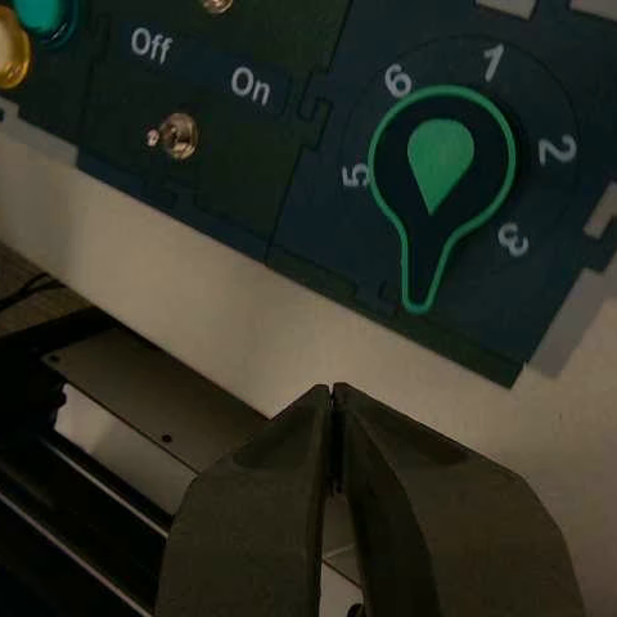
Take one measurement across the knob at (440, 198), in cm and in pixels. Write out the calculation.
Actual size ≈ 3.9 cm
Opposite edges: (370, 150), (479, 225)
Size in pixels = √((479 - 370)² + (225 - 150)²) = 132 px
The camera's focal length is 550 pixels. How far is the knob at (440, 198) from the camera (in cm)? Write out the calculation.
Distance from the camera = focal length · actual size / size in pixels = 550 · 3.9 / 132 = 16.2 cm
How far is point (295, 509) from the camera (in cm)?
7.6
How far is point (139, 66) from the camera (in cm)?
21.2
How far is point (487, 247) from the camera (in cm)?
17.5
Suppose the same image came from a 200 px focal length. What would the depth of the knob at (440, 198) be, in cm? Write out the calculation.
Distance from the camera = focal length · actual size / size in pixels = 200 · 3.9 / 132 = 5.9 cm
